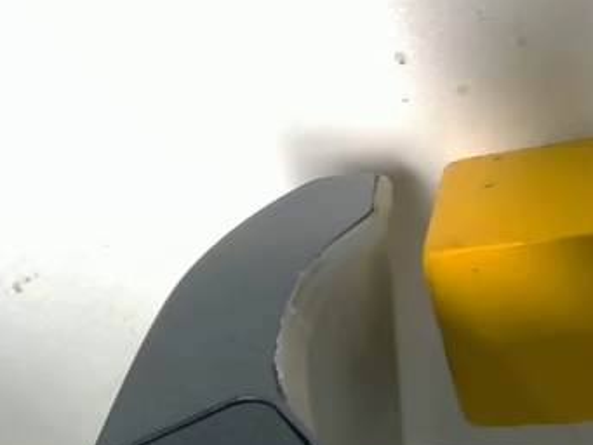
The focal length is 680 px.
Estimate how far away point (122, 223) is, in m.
0.173
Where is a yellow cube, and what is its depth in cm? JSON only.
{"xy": [548, 254], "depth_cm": 11.3}
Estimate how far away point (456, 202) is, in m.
0.132
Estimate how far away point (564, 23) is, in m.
0.131
